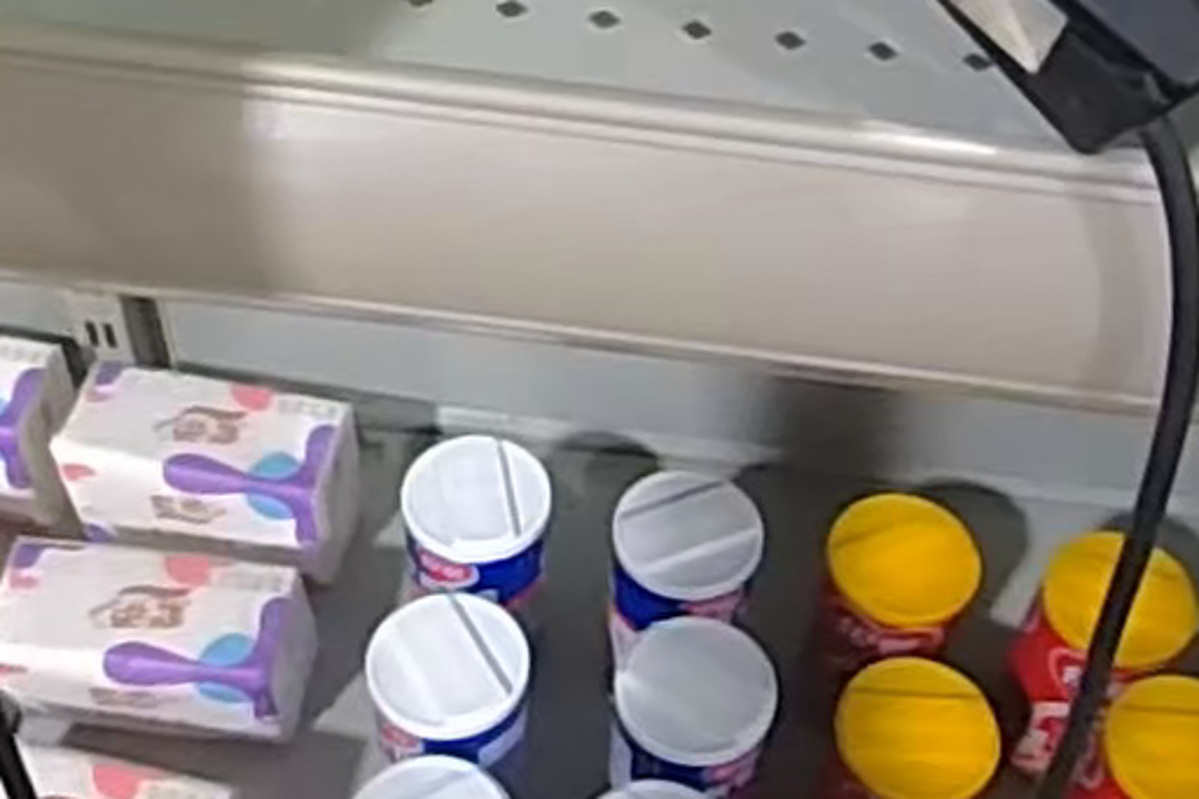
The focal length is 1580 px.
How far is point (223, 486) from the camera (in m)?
0.755
